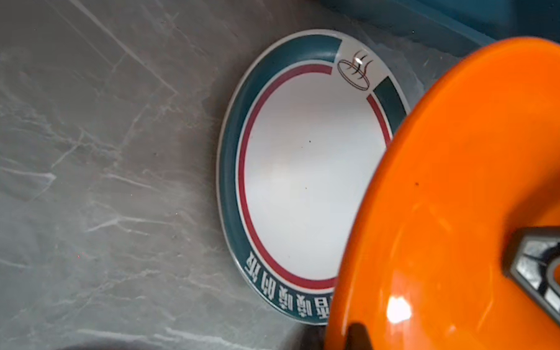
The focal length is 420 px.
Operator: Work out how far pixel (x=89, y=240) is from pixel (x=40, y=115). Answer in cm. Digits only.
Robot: 5.8
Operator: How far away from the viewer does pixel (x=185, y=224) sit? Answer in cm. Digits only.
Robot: 24.4
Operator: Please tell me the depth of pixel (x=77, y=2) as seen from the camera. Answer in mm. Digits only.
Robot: 211
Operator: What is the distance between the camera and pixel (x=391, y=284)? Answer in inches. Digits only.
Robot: 4.6
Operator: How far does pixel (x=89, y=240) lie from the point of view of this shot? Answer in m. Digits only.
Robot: 0.217
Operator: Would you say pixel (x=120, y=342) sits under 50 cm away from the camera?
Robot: yes
